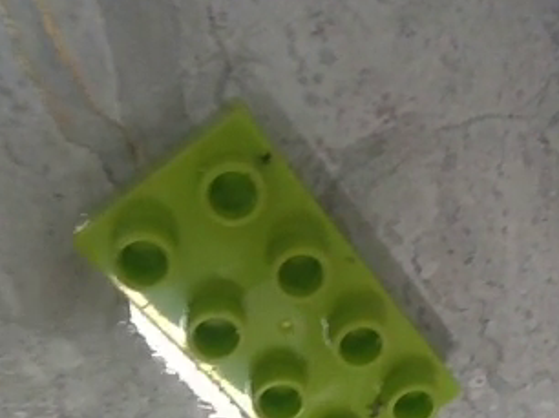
### Estimate the real-world distance between point (457,351) and point (291,210). Answer in inches.
1.8

### What's the depth to point (136,132), in inches?
4.3

### I need to know which of point (539,398) and point (291,210) is farther from the camera.
point (539,398)

### How far from point (435,240) is point (227,291), in inches?
1.5

### Can you estimate how far point (136,132) is from point (30,260), in inches?
1.1

### camera to point (30,260) distance pls
Answer in inches.
4.5

